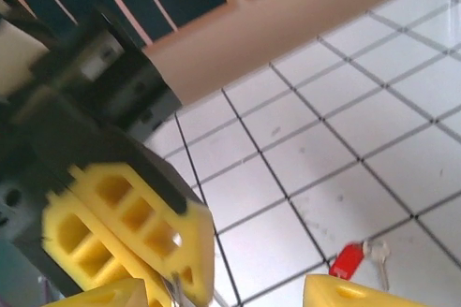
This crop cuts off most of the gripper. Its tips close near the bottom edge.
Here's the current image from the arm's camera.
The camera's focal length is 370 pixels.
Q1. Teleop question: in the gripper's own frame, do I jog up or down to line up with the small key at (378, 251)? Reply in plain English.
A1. For pointing at the small key at (378, 251), the required vertical shift in the gripper's frame is down.

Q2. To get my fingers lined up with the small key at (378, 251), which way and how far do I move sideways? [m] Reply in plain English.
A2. Centering the tool tip on the small key at (378, 251) calls for a sideways translation of 0.158 metres to the right.

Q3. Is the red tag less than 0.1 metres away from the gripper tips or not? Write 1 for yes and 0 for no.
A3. 0

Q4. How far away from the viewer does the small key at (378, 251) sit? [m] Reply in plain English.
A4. The distance between the camera and the small key at (378, 251) comes out to 0.366 metres.

